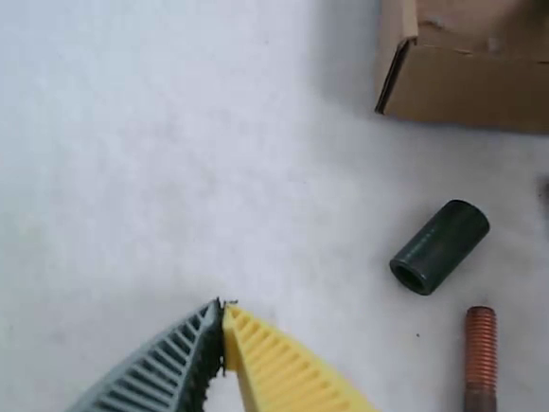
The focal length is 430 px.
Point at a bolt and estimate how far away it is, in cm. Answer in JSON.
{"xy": [480, 370], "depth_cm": 14.2}
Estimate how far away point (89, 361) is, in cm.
15.9
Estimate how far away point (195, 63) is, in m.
0.21
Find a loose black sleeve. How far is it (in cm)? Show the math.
Position in the image: (440, 246)
Endpoints: (403, 285), (477, 209)
Size in pixels = sqrt((477 - 403)^2 + (285 - 209)^2) = 106 px
True size ≈ 3.7 cm
Depth = focal length * true size / size in pixels = 430 * 3.7 / 106 = 15.0 cm
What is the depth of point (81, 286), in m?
0.17
